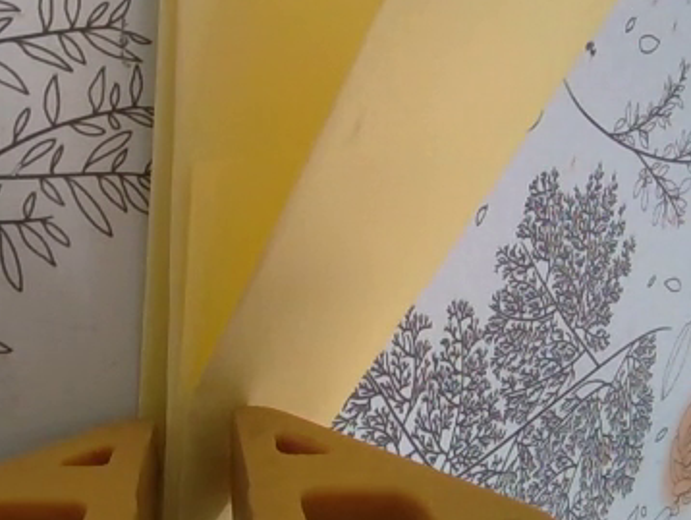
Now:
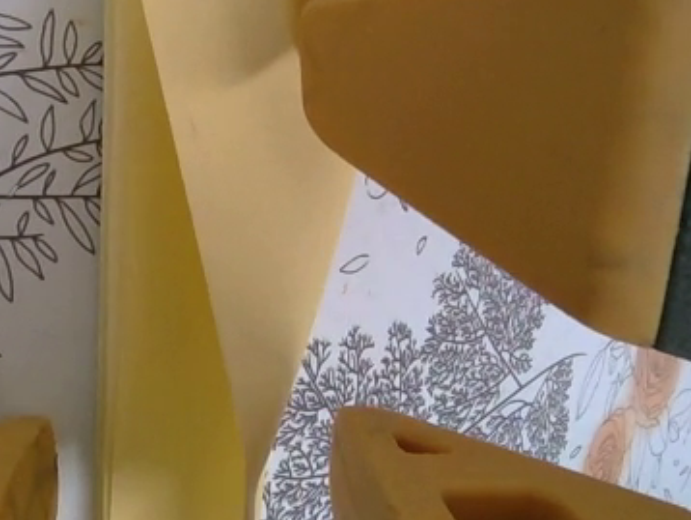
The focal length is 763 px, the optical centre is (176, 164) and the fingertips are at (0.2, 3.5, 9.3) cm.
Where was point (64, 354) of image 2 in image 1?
[83, 347]
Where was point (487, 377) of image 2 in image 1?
[560, 357]
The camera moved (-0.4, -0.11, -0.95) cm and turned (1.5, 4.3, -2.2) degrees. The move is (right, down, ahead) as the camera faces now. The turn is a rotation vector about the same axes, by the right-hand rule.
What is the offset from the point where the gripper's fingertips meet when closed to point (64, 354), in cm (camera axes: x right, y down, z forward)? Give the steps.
In image 1: (83, 347)
Lens distortion: small
Corrected for the turn = (83, 347) rotated by (-1.5, -4.3, 2.2) degrees = (16, 366)
Disparity in x = 16 - 64 = -48 px
Pixels from centre = 16 - 176 = -160 px
Depth = (focal length * move right - pixels from centre * move ahead) / disparity = (763 * (-0.4) - (-160) * (-0.95)) / (-48) = (-305.2 - 152) / (-48) = -457.2 / (-48) = 9.5 cm
Right of the camera = (x - centre x) * depth / focal length = (64 - 176) * 9.5 / 763 = -1.4 cm
Down from the camera = (y - centre y) * depth / focal length = (354 - 164) * 9.5 / 763 = 2.4 cm
Offset = (right, down, depth) - fingertips = (-1.4, 2.4, 9.5) - (0.2, 3.5, 9.3) = (-1.6, -1.1, 0.2) cm
Between the fingers? maybe
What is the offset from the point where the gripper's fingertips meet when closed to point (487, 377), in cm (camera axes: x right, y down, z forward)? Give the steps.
In image 1: (560, 357)
Lens distortion: small
Corrected for the turn = (560, 357) rotated by (-1.5, -4.3, 2.2) degrees = (485, 385)
Disparity in y = 385 - 377 = 8 px, too small to triangulate
Depth by eye: about 16.4 cm
Right of the camera = (x - centre x) * depth / focal length = (487 - 176) * 16.4 / 763 = 6.7 cm
Down from the camera = (y - centre y) * depth / focal length = (377 - 164) * 16.4 / 763 = 4.6 cm
Offset = (right, down, depth) - fingertips = (6.7, 4.6, 16.4) - (0.2, 3.5, 9.3) = (6.5, 1.1, 7.1) cm
Between the fingers? no
